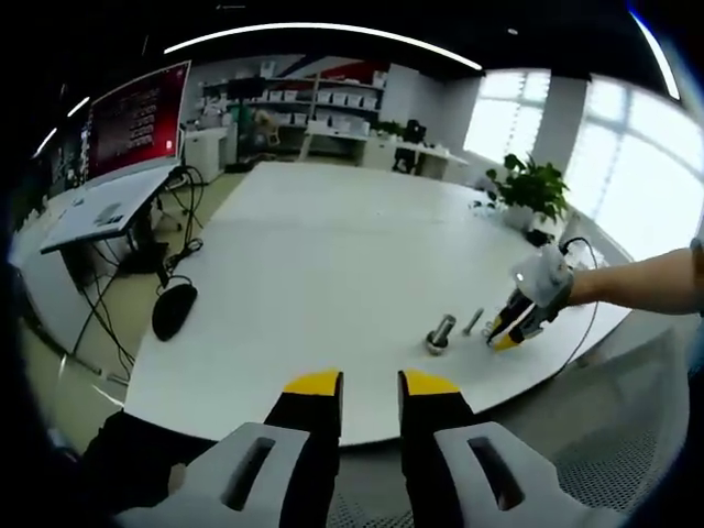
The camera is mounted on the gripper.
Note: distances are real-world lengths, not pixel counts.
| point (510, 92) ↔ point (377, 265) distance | 452.3 cm |
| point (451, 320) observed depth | 31.4 cm |
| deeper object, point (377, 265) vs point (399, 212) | point (399, 212) |
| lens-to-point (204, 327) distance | 28.7 cm |
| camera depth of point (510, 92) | 260.2 cm |
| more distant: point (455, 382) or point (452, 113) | point (452, 113) |
